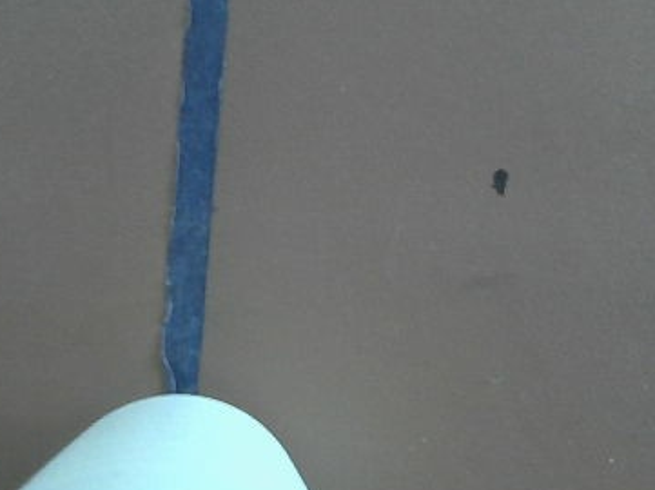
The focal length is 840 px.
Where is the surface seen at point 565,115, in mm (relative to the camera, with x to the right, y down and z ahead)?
(56, -30, 199)

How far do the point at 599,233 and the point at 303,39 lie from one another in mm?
84

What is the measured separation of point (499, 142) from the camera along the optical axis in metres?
0.20

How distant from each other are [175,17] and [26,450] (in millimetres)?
113

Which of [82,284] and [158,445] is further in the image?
[82,284]

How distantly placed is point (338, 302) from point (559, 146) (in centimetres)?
6.4

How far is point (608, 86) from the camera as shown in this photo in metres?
0.20

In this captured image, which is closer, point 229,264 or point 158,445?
point 158,445

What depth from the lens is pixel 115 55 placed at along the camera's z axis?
0.669ft

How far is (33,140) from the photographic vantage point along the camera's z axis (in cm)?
20.4

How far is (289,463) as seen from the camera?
0.20 metres

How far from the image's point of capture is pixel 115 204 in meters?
0.20

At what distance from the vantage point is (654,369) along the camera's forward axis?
19.8 centimetres

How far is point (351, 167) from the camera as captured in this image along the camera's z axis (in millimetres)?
201

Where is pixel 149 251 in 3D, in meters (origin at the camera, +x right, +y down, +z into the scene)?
(-0.043, 0.002, 0.203)

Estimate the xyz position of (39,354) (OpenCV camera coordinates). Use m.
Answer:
(-0.071, 0.027, 0.204)

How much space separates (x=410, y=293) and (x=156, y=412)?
65 mm

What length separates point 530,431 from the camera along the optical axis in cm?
19.9

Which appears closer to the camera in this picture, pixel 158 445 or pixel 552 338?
pixel 158 445

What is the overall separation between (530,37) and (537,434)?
0.09 m

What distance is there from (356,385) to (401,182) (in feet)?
0.16
